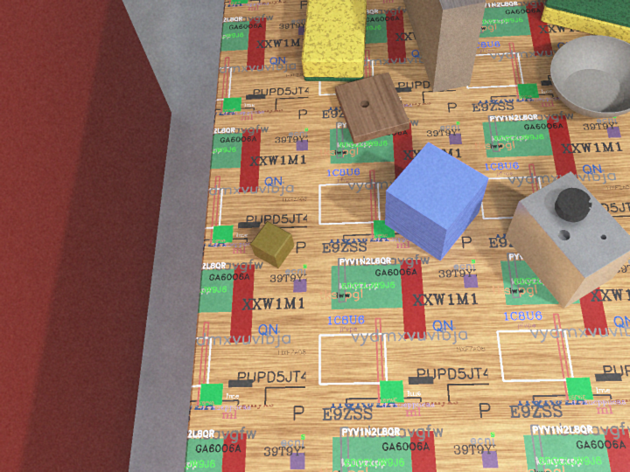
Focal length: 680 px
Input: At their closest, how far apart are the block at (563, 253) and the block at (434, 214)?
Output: about 3 cm
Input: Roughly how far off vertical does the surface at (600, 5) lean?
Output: about 90°
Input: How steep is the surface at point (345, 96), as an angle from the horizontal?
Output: about 1°
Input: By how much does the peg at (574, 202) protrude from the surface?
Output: about 1 cm
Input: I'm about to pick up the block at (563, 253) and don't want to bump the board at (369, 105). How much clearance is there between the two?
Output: about 15 cm
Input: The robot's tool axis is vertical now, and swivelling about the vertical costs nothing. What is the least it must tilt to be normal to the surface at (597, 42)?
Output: about 71°
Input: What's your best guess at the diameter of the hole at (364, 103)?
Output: about 1 cm
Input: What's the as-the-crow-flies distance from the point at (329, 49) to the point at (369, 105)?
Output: about 7 cm
